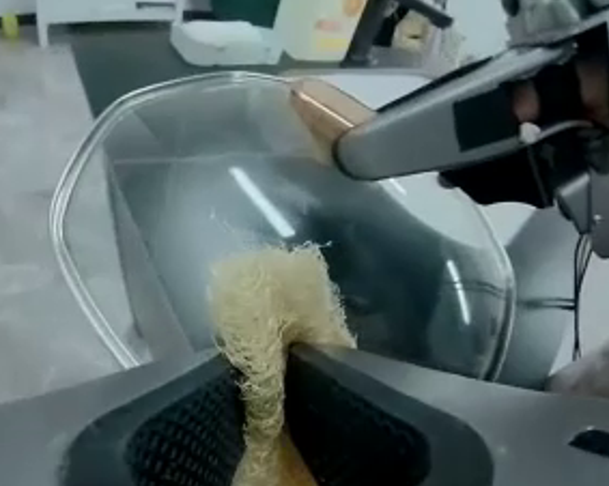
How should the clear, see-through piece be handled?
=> Gently, without knocking or squeezing it hard.
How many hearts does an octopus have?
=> Three hearts.
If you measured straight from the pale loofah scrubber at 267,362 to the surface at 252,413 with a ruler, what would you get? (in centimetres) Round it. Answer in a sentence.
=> A straight line from the pale loofah scrubber at 267,362 to the surface at 252,413 would be 2 centimetres long.
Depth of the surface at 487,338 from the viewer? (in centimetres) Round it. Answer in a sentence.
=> The camera sees the surface at 487,338 at a depth of 20 centimetres.
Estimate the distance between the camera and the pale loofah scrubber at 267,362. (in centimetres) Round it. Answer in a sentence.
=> The camera's distance to the pale loofah scrubber at 267,362 comes out to 10 centimetres.
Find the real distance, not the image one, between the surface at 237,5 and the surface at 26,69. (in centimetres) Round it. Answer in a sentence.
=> The distance separating the surface at 237,5 and the surface at 26,69 is roughly 158 centimetres.
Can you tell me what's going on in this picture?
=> A gripper holds a pale fibrous scrubber against a clear, rounded dish or lid, while another gripper reaches in from the right.
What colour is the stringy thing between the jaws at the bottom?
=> It is a pale yellowish beige.
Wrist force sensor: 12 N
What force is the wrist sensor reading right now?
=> The wrist force sensor reads 12 N.
